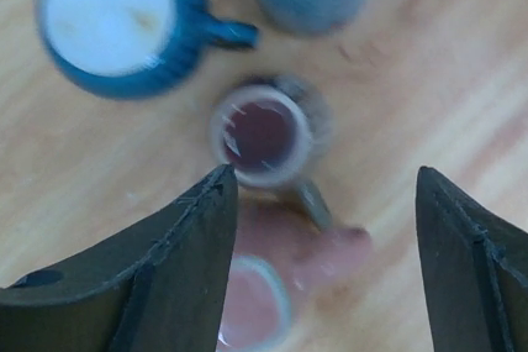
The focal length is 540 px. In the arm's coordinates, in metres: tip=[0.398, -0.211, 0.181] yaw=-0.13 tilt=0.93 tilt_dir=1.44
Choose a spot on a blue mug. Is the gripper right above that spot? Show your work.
Blue mug: at (130, 27)
Spot straight below the gripper: (327, 152)
Error right in the picture ≈ -0.094 m
Error up in the picture ≈ 0.060 m
Picture right, in the arm's axes = (cos(yaw), sin(yaw)) = (cos(-0.13), sin(-0.13)) = (0.992, -0.130)
Picture up, in the arm's axes = (-sin(yaw), cos(yaw)) = (0.130, 0.992)
Move = error right × picture right + error up × picture up = -0.094 × (0.992, -0.130) + 0.060 × (0.130, 0.992) = (-0.085, 0.072) m
New position = tip + move = (0.398, -0.211) + (-0.085, 0.072) = (0.313, -0.139) m
Length of the move = √((-0.085)² + 0.072²) = 0.111 m
Lined up (within 0.02 m)? 0.111 ≥ 0.02, so no
